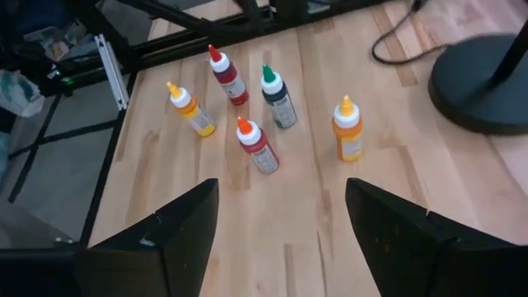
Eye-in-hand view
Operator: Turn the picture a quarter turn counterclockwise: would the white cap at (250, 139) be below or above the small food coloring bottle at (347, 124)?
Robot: Below
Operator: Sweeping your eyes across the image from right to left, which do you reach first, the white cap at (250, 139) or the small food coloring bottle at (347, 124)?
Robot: The small food coloring bottle
